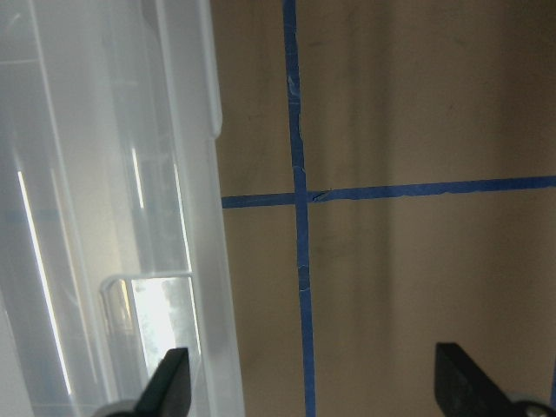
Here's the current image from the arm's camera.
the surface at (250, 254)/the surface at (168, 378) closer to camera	The surface at (168, 378).
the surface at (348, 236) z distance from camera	348 millimeters.
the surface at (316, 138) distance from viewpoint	328 millimeters.
